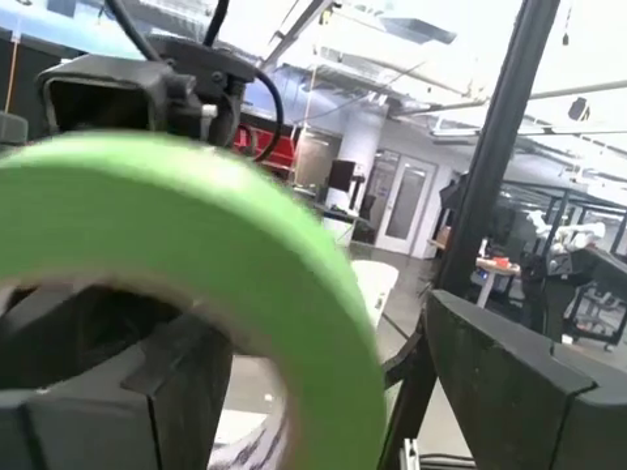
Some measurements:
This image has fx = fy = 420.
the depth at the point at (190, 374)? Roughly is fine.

Estimated at 7 centimetres.

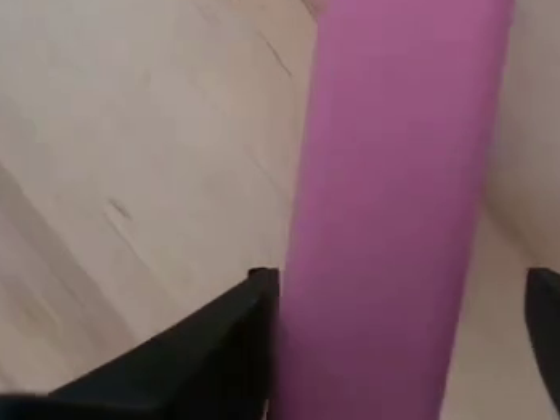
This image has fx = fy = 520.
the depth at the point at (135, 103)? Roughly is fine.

Estimated at 17 centimetres.

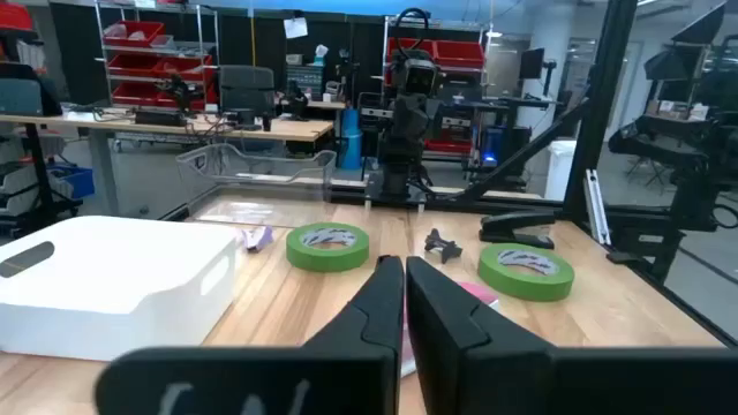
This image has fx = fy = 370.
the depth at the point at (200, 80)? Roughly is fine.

Estimated at 459 centimetres.

